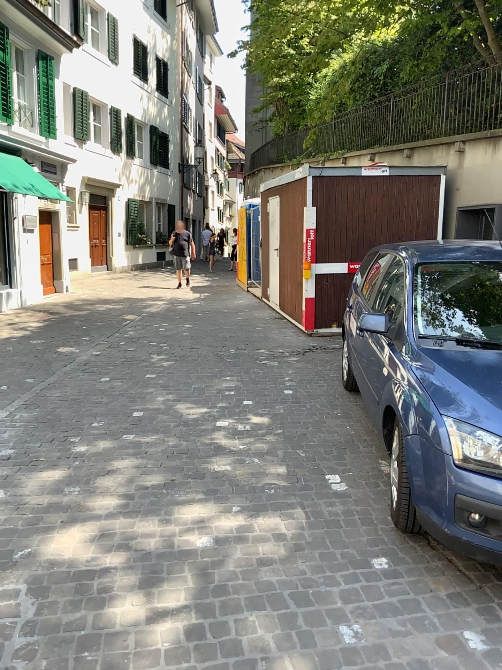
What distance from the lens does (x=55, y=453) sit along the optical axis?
3.99 m

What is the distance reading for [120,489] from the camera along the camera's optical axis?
11.1ft

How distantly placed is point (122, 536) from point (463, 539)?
5.37 ft

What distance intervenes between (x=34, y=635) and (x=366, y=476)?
6.95 ft

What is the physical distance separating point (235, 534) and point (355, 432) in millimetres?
1753

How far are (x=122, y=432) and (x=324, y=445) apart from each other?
62.5 inches

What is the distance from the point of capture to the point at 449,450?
93.1 inches

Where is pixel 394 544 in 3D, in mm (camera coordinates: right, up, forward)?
(710, -1051, 2771)

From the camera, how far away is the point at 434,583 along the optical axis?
247cm

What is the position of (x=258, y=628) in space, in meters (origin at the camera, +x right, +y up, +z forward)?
(0.03, -1.17, 2.20)

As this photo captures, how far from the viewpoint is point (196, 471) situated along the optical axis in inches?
144

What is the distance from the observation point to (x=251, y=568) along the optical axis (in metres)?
2.58

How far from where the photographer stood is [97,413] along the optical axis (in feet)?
15.9

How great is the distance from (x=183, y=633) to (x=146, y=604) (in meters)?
0.24

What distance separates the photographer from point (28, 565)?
262cm

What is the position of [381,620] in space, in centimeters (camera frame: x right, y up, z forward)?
(52, -116, 225)

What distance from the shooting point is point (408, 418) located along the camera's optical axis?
101 inches
